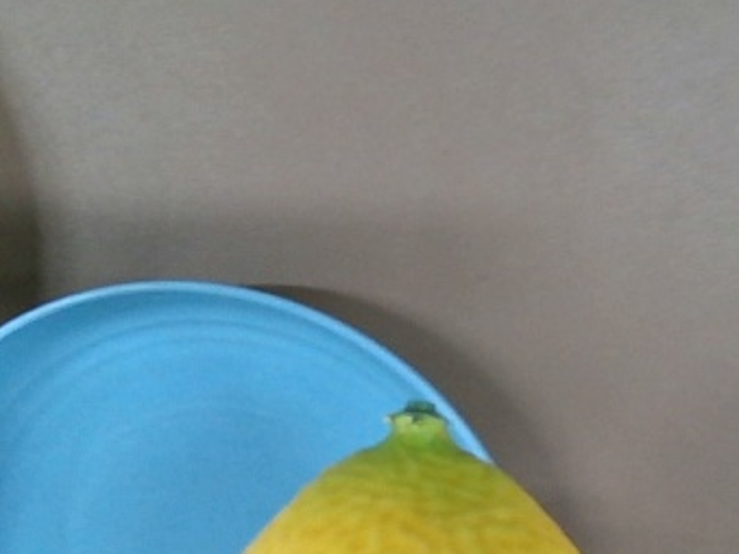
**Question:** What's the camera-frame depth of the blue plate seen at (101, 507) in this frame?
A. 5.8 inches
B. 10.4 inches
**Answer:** B. 10.4 inches

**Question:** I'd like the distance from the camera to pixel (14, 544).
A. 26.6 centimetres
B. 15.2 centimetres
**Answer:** A. 26.6 centimetres

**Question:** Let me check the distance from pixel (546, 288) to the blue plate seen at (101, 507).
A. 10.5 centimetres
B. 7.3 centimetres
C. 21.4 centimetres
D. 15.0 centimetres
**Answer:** D. 15.0 centimetres

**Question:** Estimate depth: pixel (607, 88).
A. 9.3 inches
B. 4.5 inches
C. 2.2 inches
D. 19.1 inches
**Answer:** A. 9.3 inches

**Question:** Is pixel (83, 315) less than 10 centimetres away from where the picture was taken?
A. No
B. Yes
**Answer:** A. No

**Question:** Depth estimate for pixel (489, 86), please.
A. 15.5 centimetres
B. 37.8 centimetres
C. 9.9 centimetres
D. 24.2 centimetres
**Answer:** D. 24.2 centimetres

